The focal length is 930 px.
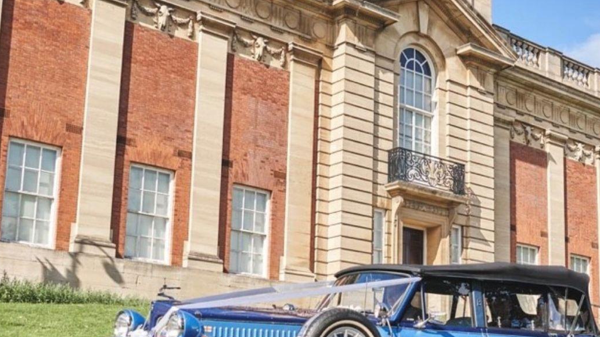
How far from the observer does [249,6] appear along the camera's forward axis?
21.2 m

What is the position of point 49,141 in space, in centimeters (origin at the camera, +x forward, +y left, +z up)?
(1814, 472, 51)

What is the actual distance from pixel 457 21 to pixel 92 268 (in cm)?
1192

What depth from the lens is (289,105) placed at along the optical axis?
21.6 meters

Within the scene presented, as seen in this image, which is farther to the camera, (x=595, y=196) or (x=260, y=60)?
(x=595, y=196)

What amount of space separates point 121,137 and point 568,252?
46.8ft

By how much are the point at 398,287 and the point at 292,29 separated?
14.6m

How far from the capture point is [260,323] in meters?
7.38

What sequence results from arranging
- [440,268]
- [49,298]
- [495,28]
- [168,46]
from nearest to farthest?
[440,268], [49,298], [168,46], [495,28]

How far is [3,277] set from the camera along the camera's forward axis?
16919 mm

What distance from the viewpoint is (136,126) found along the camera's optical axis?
19307 mm

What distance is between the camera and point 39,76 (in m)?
18.3

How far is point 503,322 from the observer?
8473 mm

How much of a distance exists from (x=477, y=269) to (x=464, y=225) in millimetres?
15474

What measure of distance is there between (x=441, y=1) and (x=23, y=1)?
10.7 meters

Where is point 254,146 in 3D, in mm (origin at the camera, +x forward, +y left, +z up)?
(20834, 1004, 485)

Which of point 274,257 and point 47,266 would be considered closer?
point 47,266

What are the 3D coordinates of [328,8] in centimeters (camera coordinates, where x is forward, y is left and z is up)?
(2230, -68, 378)

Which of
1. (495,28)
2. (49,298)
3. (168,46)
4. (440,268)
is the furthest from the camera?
(495,28)

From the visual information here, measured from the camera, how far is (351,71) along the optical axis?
2211 cm

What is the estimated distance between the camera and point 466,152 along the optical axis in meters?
24.2

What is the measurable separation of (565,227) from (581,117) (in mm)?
3613
